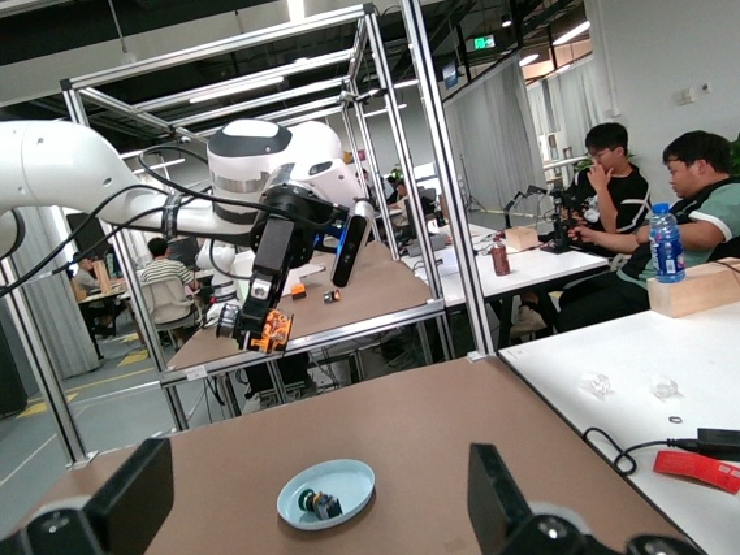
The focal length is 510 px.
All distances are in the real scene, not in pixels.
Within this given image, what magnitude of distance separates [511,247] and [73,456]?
217.5cm

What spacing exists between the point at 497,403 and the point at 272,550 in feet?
1.858

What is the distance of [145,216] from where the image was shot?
2.124ft

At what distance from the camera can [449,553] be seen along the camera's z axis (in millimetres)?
737

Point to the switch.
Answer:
[267,330]

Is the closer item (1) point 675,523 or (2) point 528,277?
(1) point 675,523

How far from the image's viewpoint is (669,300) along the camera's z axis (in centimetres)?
135.4

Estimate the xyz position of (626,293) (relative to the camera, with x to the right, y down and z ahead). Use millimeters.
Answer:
(1042, 63, 2063)

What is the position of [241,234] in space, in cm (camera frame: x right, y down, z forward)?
(-17.4, -5.8, 67.5)

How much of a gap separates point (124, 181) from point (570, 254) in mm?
2162

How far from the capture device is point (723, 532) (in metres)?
0.669

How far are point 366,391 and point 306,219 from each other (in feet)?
2.870

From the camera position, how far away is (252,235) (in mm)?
640

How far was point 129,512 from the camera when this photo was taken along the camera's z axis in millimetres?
121

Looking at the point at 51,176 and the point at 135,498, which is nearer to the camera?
the point at 135,498

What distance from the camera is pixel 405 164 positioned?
78.75 inches

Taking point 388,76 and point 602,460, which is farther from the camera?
point 388,76

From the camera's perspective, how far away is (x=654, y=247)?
4.459 feet
